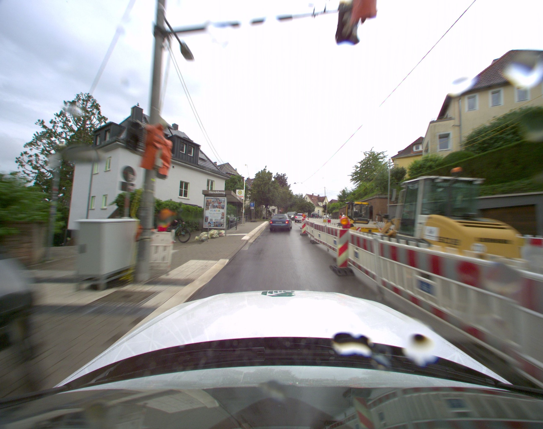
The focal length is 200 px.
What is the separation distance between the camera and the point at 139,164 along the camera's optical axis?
4203 millimetres

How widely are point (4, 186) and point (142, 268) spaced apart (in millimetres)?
4575

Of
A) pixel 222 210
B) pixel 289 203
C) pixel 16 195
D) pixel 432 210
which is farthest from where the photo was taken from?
pixel 289 203

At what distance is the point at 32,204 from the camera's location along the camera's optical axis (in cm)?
492

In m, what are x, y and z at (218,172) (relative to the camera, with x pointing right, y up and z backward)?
(-6.53, 4.62, -23.42)

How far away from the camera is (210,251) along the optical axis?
304 inches

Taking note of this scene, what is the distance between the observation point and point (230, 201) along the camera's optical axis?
16239mm

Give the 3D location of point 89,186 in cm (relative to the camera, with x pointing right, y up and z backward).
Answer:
(-1615, 229, -1763)

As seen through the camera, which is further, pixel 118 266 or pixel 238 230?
pixel 238 230

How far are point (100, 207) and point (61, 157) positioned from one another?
12474 mm

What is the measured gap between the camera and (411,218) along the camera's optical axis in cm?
549

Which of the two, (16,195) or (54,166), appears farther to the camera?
(54,166)

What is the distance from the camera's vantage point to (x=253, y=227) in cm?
1829

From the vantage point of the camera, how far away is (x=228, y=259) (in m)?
6.61

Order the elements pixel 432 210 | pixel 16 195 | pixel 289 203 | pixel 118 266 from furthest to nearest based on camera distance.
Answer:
pixel 289 203 → pixel 16 195 → pixel 432 210 → pixel 118 266

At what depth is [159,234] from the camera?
5.14m

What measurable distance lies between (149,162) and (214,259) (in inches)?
138

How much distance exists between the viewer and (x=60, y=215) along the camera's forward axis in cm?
630

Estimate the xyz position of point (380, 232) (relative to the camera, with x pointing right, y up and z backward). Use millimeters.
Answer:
(3949, -708, -7657)

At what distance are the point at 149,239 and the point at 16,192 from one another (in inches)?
175

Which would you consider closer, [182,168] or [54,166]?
[54,166]

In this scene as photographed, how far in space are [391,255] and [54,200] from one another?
29.0 feet

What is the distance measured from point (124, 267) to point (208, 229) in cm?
786
